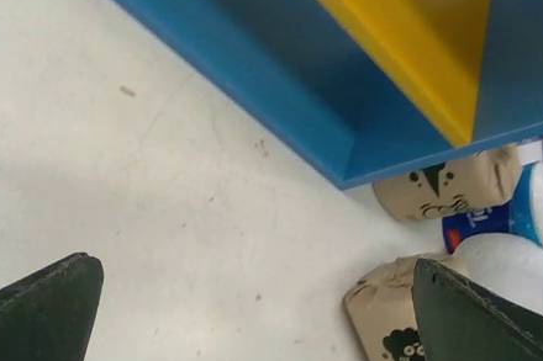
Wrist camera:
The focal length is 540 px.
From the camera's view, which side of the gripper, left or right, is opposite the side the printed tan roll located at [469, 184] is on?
left
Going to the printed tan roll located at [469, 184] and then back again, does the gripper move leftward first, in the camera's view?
no
